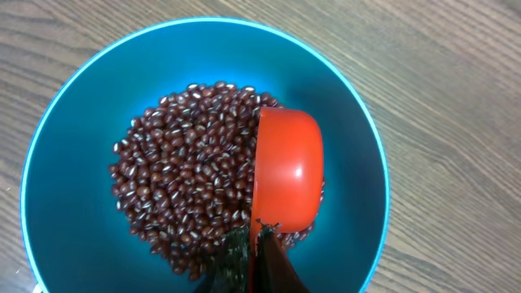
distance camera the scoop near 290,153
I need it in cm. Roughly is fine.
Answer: That's 11cm.
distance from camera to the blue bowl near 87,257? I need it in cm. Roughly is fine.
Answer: Depth: 13cm.
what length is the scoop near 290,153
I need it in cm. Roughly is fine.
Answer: 5cm.
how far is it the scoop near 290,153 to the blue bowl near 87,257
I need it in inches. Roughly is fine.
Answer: Just about 5in.
